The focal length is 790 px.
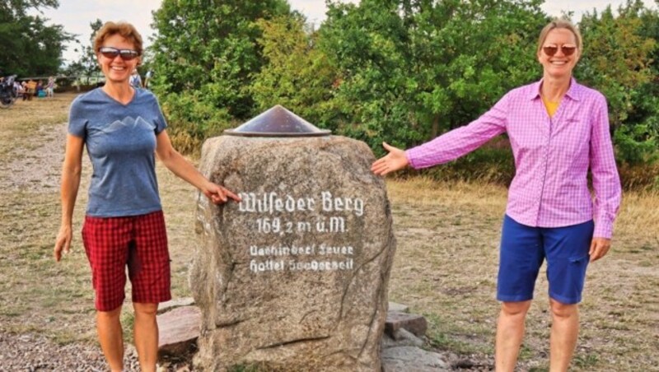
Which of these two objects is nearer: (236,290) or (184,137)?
(236,290)

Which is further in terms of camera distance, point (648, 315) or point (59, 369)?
point (648, 315)

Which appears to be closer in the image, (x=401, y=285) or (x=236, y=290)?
(x=236, y=290)

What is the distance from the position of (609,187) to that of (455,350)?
2.15m

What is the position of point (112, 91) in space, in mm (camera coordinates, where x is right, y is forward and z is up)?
(-1056, 3848, 459)

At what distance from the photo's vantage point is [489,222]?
10.9 metres

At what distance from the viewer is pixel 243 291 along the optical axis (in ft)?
14.6

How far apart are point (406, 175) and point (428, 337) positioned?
909 cm

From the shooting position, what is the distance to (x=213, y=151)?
4.60m

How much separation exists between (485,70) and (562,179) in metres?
10.0

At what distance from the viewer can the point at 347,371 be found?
15.1 ft

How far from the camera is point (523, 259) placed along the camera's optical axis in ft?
12.7

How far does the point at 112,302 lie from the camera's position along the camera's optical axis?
399 centimetres

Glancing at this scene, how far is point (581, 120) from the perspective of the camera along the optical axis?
12.1 ft

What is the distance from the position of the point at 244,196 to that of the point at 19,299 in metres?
3.29

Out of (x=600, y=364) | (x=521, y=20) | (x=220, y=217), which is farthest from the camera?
(x=521, y=20)

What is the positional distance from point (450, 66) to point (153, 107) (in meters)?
10.3

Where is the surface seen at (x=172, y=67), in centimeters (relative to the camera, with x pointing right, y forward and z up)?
(-389, 1959, 293)

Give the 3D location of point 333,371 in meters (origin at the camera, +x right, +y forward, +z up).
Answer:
(0.02, 4.61, -1.08)

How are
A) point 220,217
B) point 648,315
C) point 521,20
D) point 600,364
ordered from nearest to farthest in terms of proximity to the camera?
point 220,217
point 600,364
point 648,315
point 521,20

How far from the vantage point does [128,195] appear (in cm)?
386

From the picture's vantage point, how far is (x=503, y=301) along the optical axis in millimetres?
4004

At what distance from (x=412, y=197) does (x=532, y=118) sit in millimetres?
9052
